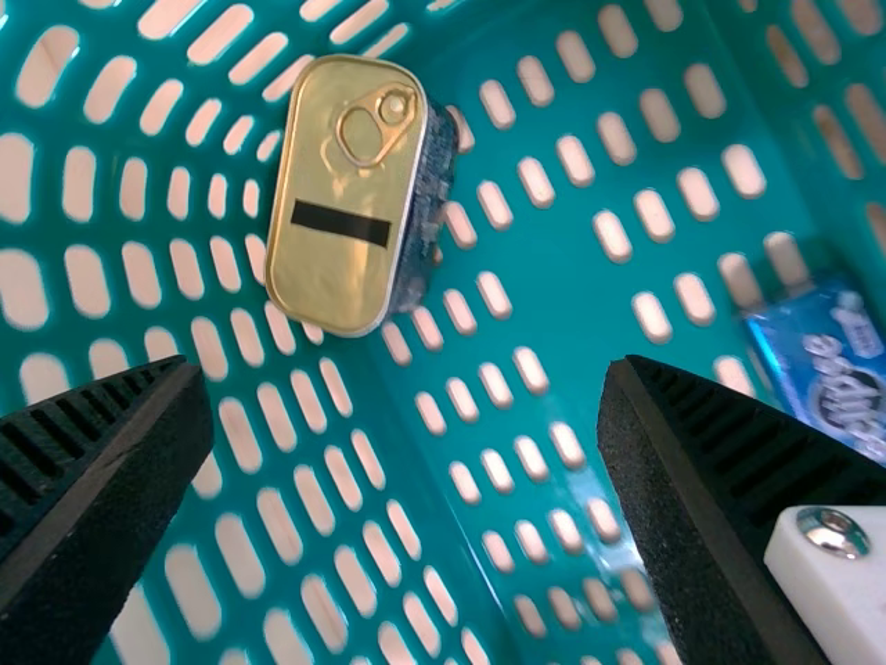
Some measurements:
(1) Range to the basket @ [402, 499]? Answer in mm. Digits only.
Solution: 240
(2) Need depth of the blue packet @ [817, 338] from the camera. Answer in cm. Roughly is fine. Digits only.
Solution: 19
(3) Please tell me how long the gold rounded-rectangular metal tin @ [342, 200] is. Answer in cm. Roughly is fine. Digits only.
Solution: 10
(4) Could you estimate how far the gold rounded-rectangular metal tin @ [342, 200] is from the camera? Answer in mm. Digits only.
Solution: 206
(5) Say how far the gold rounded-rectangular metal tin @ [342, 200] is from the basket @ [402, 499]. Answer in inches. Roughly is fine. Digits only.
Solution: 5
